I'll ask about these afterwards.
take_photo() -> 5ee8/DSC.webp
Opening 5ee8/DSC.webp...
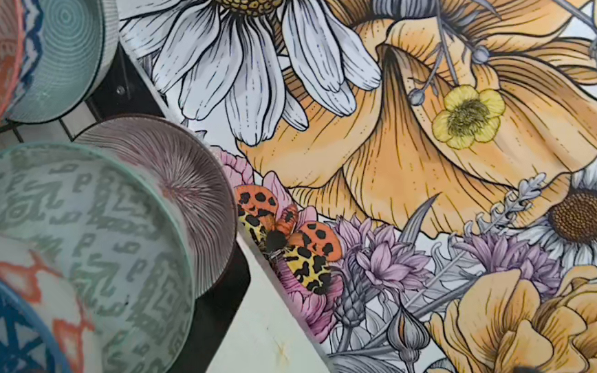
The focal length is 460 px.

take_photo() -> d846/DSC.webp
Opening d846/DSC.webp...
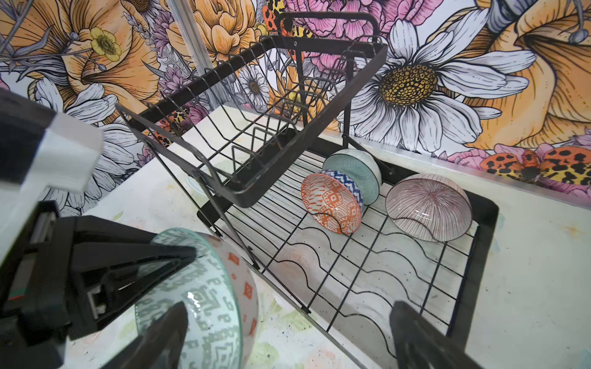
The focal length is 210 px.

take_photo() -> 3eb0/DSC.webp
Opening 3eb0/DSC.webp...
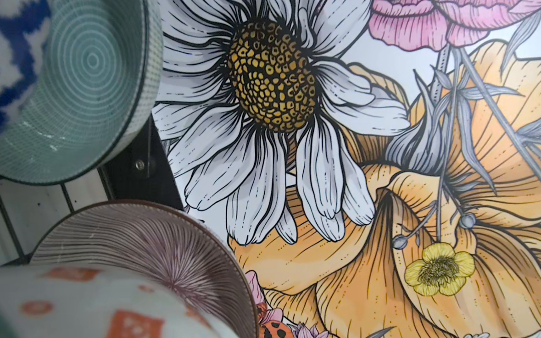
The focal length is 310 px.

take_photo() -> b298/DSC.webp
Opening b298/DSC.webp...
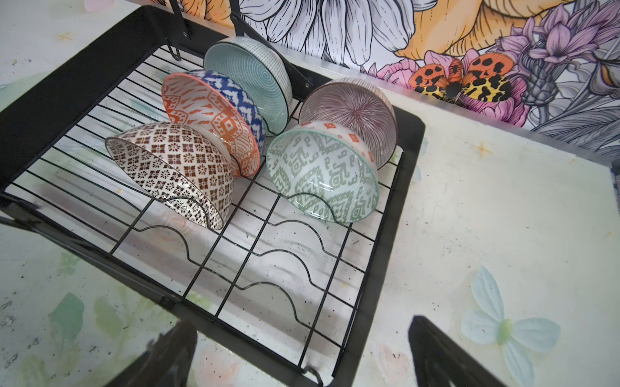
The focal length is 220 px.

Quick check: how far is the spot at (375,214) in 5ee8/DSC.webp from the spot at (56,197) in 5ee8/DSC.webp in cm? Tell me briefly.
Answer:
About 32.9 centimeters apart.
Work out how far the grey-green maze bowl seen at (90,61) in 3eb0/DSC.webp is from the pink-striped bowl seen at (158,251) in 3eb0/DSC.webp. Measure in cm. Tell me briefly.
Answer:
About 10.1 centimeters apart.
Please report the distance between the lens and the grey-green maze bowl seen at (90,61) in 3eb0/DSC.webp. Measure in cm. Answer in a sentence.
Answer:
The grey-green maze bowl seen at (90,61) in 3eb0/DSC.webp sits about 16.9 centimeters away.
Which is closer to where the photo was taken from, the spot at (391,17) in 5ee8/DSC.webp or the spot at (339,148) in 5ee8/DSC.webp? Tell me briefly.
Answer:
Closer: the spot at (391,17) in 5ee8/DSC.webp
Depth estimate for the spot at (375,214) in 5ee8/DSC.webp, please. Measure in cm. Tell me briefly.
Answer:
49.6 centimeters or so.
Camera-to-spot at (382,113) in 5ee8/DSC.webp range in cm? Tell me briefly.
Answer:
Approximately 44.6 centimeters.
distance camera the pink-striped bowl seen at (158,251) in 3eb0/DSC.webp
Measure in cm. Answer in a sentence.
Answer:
It's roughly 17.0 centimeters from the lens.
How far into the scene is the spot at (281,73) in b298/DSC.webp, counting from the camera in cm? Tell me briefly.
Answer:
Approximately 23.1 centimeters.
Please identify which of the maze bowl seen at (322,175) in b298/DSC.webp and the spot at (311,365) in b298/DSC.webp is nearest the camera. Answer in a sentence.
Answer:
The nearer one is the spot at (311,365) in b298/DSC.webp.
